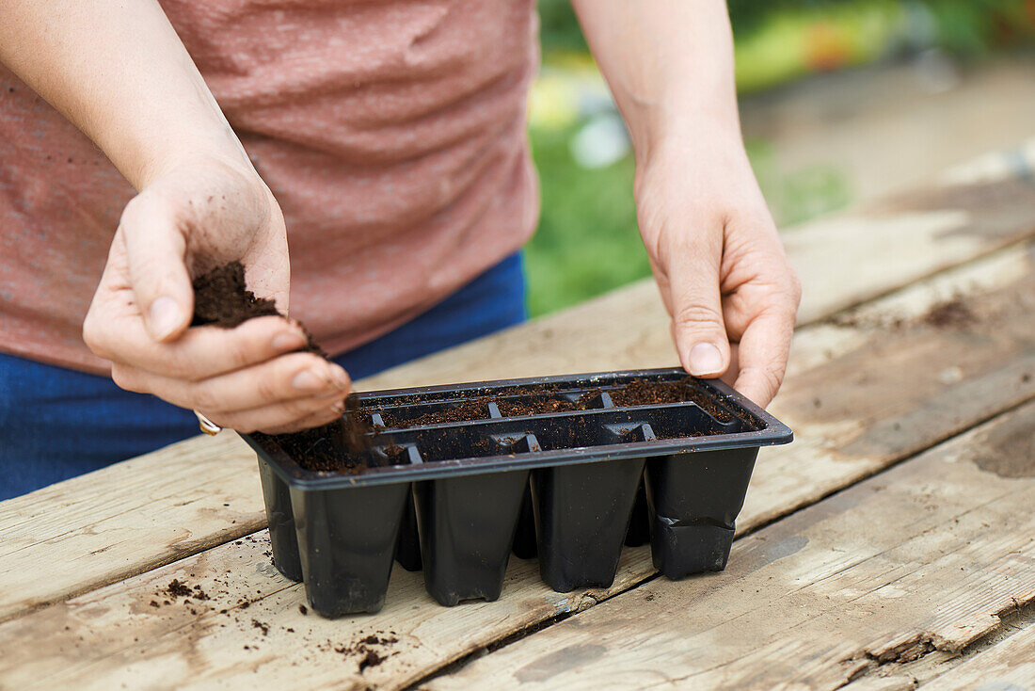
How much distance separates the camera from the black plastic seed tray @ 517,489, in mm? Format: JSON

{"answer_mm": 634}

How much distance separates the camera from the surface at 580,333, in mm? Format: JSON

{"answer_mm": 933}

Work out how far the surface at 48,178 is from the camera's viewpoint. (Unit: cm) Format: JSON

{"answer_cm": 76.3}

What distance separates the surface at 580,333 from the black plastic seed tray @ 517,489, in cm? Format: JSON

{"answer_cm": 30.9}

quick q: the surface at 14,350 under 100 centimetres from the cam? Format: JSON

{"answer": true}

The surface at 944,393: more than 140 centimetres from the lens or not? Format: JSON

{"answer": false}

